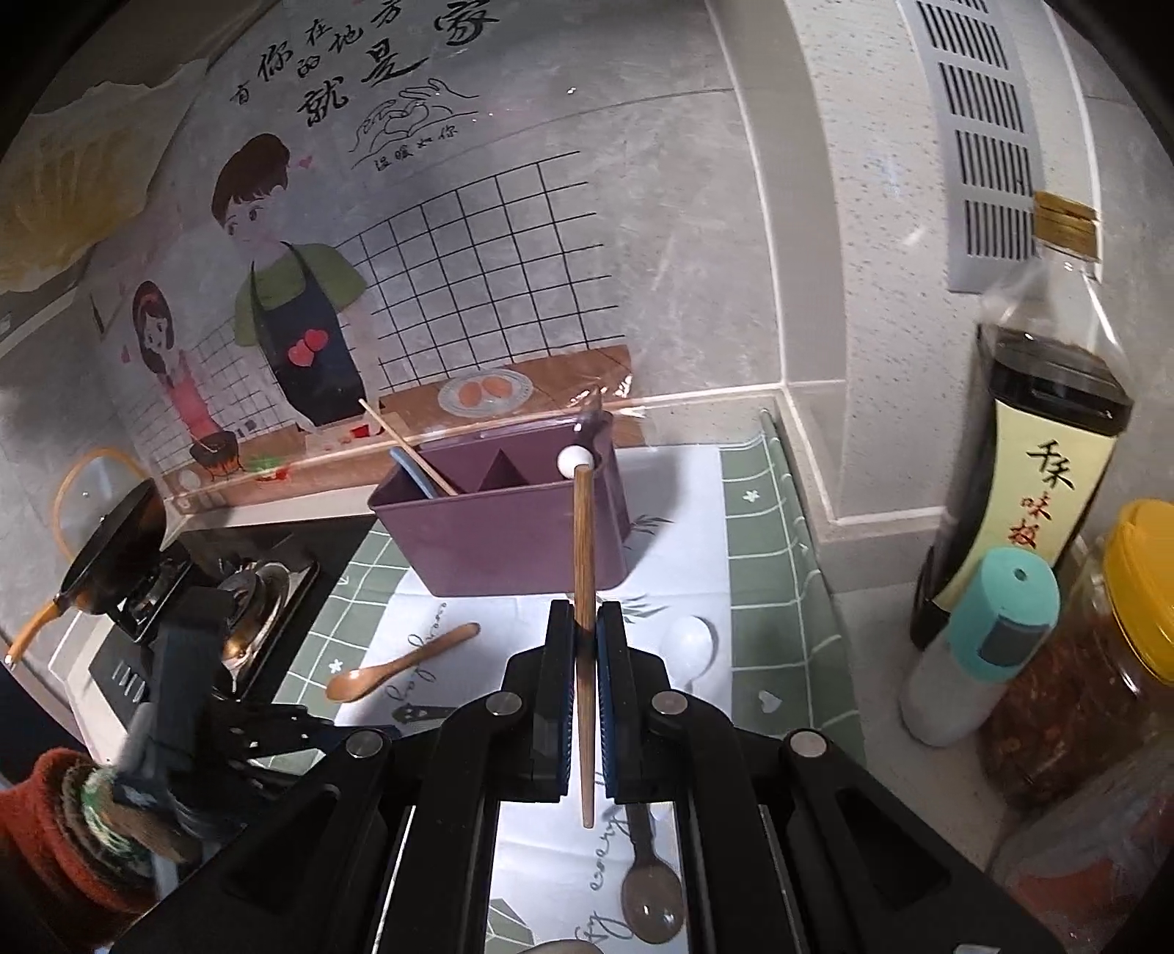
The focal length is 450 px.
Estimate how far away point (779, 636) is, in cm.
26.8
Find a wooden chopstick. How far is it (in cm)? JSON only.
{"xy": [584, 558], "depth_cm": 13.1}
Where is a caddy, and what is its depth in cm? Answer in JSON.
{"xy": [507, 529], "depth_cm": 31.1}
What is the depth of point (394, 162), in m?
0.317
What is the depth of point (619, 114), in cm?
27.3
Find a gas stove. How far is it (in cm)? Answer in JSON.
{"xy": [243, 595], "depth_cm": 40.5}
